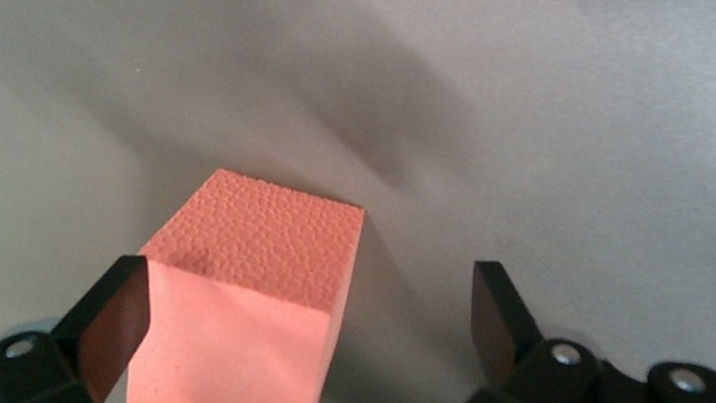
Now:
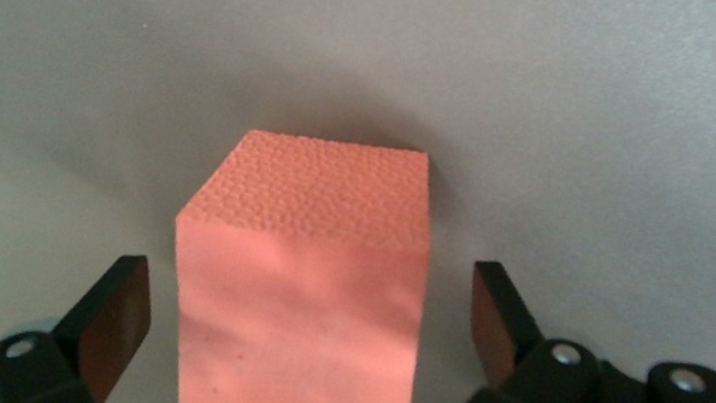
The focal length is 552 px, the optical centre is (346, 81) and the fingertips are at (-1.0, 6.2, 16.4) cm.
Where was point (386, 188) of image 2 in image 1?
[317, 243]
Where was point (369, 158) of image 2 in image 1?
[312, 210]
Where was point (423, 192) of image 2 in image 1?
[346, 251]
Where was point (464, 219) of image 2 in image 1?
[394, 271]
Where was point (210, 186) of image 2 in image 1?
[170, 226]
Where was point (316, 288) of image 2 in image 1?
[241, 325]
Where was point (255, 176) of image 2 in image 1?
[210, 220]
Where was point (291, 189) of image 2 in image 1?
[236, 236]
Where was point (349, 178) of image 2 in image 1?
[289, 229]
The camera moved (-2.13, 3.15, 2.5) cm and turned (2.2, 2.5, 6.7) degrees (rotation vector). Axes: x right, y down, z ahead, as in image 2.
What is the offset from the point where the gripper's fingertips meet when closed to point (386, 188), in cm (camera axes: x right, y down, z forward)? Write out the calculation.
Match in image 1: (317, 243)
Lens distortion: small
With the camera's turn undone = (317, 243) rotated by (-2.2, -2.5, -6.7) degrees = (313, 270)
Parallax in y = 270 − 188 = 82 px
Pixels from centre = 270 − 81 = 189 px
Depth = (focal length × move down − pixels from centre × move ahead) ÷ parallax = (552 × 3.15 − 189 × 2.5) ÷ 82 = (1738.8 − 472.5) ÷ 82 = 1266.3 ÷ 82 = 15.4 cm
Right of the camera = (x − centre x) × depth ÷ focal length = (386 − 346) × 15.4 ÷ 552 = 1.1 cm
Down from the camera = (y − centre y) × depth ÷ focal length = (188 − 81) × 15.4 ÷ 552 = 3.0 cm
From the fingertips = (right, down, depth) − fingertips = (1.1, 3.0, 15.4) − (-1.0, 6.2, 16.4) = (2.1, -3.2, -1.0) cm
Is that point where the fingertips would close? no
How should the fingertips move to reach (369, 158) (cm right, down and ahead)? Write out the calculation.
Match in image 1: (312, 210)
Lens distortion: small
With the camera's turn undone = (312, 210) rotated by (-2.2, -2.5, -6.7) degrees = (304, 238)
Parallax in y = 238 − 158 = 80 px
Pixels from centre = 238 − 81 = 157 px
Depth = (focal length × move down − pixels from centre × move ahead) ÷ parallax = (552 × 3.15 − 157 × 2.5) ÷ 80 = (1738.8 − 392.5) ÷ 80 = 1346.3 ÷ 80 = 16.8 cm
Right of the camera = (x − centre x) × depth ÷ focal length = (369 − 346) × 16.8 ÷ 552 = 0.7 cm
Down from the camera = (y − centre y) × depth ÷ focal length = (158 − 81) × 16.8 ÷ 552 = 2.3 cm
From the fingertips = (right, down, depth) − fingertips = (0.7, 2.3, 16.8) − (-1.0, 6.2, 16.4) = (1.7, -3.9, 0.4) cm
Is that point where the fingertips would close? no
